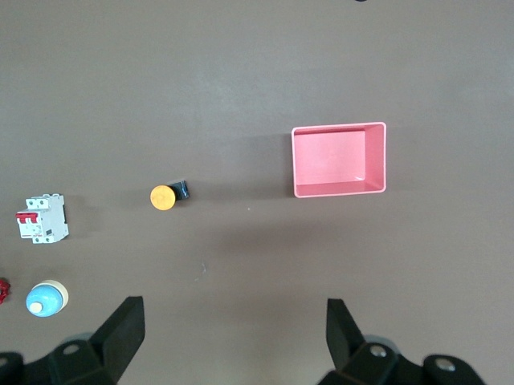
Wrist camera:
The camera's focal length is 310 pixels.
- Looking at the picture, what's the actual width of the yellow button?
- 3.8 centimeters.
